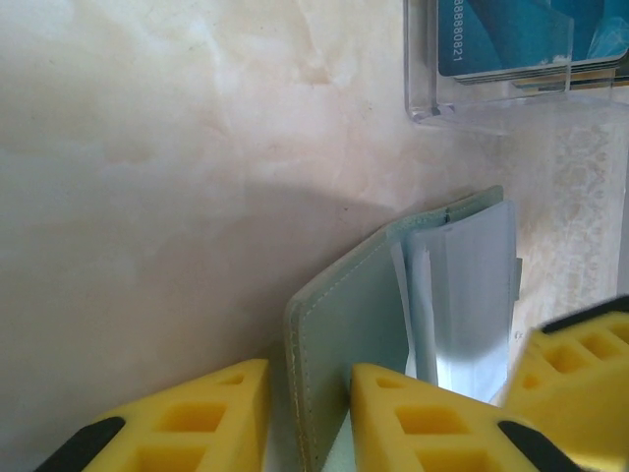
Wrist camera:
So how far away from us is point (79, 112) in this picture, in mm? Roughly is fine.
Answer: approximately 67 mm
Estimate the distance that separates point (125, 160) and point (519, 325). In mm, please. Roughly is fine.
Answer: approximately 259 mm
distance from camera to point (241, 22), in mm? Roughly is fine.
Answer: approximately 88 mm
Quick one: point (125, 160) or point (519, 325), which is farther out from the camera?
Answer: point (519, 325)
